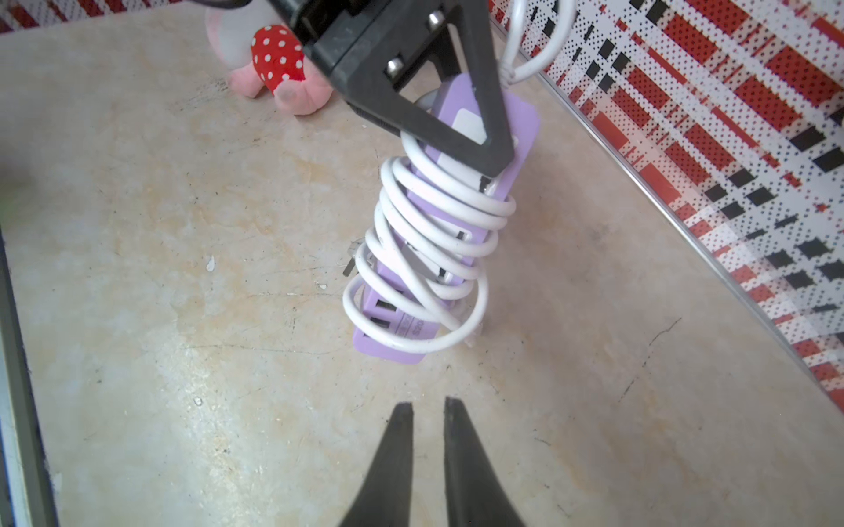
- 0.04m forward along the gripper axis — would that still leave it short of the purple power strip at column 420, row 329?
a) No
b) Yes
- b)
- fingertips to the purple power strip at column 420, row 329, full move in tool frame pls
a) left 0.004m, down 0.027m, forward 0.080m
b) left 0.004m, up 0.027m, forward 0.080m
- a)
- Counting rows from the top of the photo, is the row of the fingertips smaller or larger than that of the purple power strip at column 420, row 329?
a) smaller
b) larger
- b)
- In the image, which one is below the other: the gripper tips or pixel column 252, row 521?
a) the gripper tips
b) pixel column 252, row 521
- b)
